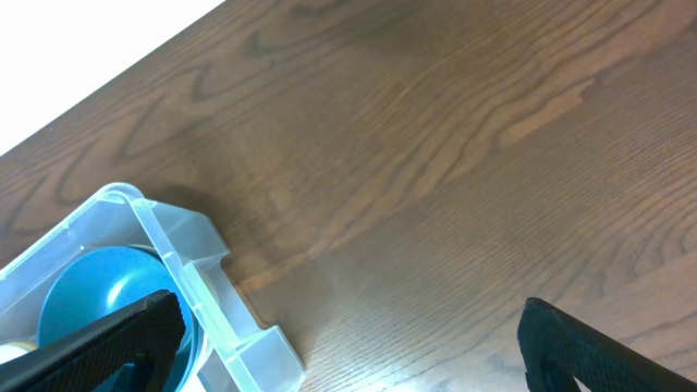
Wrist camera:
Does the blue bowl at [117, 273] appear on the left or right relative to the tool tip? left
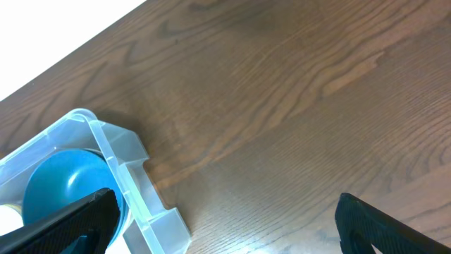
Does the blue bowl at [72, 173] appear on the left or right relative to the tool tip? left
